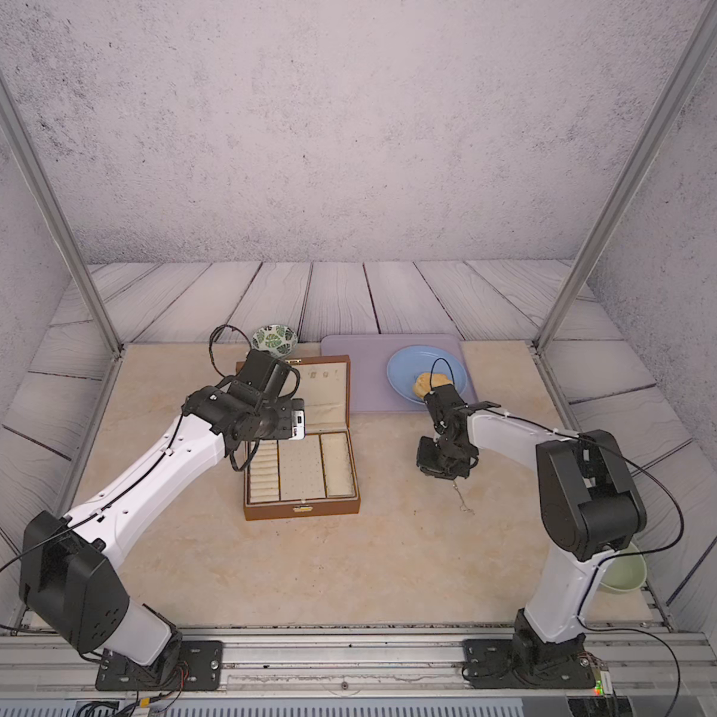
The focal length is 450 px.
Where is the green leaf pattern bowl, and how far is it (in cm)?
(278, 339), 121.7 cm
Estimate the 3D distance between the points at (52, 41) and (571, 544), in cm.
107.0
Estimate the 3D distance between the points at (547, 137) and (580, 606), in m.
0.818
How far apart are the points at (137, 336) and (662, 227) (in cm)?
122.6
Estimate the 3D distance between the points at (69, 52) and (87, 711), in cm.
109.5
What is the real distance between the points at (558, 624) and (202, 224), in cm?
97.1
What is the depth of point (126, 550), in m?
0.457
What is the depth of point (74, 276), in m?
1.067
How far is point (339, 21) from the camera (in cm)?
73.6
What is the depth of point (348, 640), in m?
0.778
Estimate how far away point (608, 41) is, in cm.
75.7
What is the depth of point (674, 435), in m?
0.826
